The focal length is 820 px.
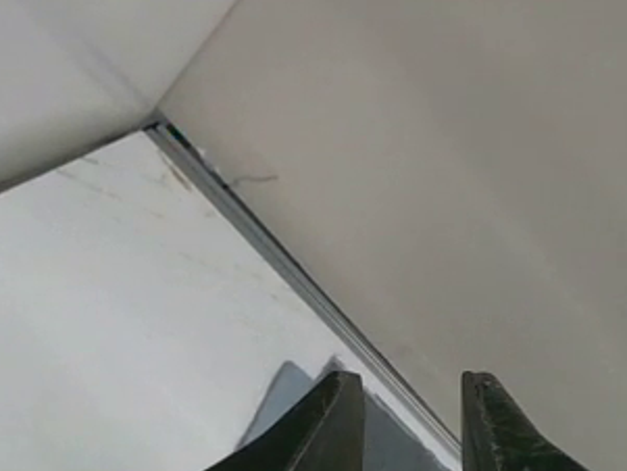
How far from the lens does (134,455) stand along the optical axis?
56.9 centimetres

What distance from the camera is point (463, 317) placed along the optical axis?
31.83 inches

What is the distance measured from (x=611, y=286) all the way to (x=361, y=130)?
0.278m

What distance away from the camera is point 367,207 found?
2.632 feet

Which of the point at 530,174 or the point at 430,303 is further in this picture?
the point at 430,303

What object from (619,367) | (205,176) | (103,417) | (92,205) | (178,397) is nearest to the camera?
(103,417)

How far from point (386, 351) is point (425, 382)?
54 millimetres

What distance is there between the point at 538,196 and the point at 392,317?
0.202 meters

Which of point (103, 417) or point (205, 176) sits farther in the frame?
point (205, 176)

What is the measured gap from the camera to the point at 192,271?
73.2 centimetres

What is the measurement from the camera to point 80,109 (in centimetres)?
70.0

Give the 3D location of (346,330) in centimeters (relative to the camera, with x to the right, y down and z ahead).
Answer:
(3.5, 9.7, 83.2)

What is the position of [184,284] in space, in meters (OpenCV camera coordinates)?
(-0.107, 0.043, 0.713)

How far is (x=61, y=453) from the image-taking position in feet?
1.758

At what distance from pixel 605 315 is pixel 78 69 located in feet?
1.648

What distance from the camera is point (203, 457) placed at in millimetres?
607

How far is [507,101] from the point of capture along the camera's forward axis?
2.345ft

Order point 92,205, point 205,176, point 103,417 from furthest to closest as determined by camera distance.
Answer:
point 205,176
point 92,205
point 103,417

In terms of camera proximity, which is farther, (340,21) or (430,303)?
(430,303)

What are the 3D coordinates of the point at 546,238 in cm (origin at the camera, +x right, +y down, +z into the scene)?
(21.9, 0.3, 74.6)

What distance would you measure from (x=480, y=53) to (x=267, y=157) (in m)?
0.235

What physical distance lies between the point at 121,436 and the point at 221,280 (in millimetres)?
209

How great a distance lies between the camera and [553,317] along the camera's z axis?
77.3 centimetres
